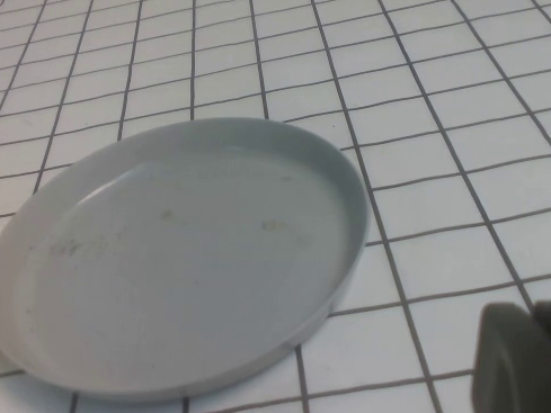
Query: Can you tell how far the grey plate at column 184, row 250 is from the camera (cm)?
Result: 34.5
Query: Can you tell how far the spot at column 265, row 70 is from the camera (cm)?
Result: 48.3
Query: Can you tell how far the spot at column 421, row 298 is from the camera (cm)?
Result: 29.6
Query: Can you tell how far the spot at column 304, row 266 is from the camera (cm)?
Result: 32.0
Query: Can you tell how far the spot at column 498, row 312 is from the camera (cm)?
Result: 11.3
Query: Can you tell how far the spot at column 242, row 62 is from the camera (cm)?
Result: 49.8
